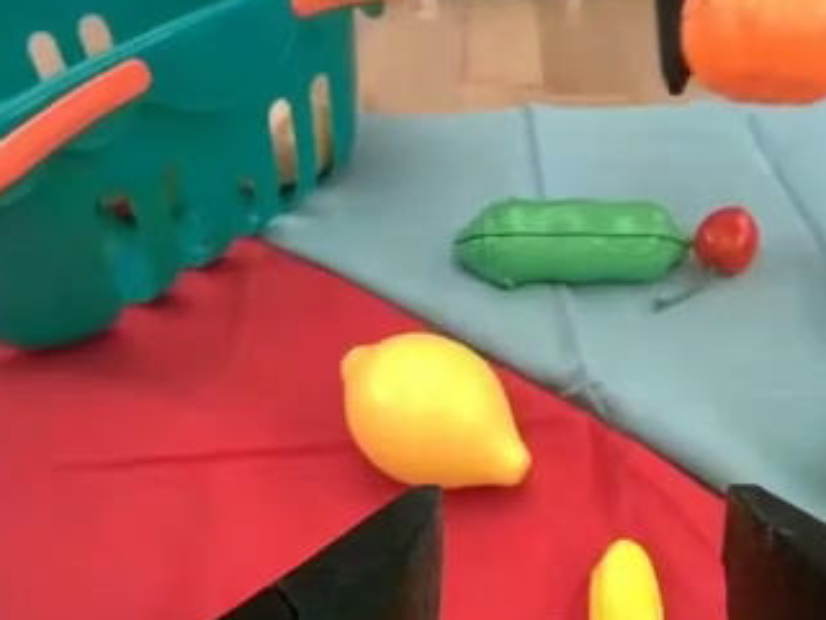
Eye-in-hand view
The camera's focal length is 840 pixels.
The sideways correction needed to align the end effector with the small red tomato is 2.8 inches right.
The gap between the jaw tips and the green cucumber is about 8.3 inches.
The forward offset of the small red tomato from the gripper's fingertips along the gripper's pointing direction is 8.7 inches.
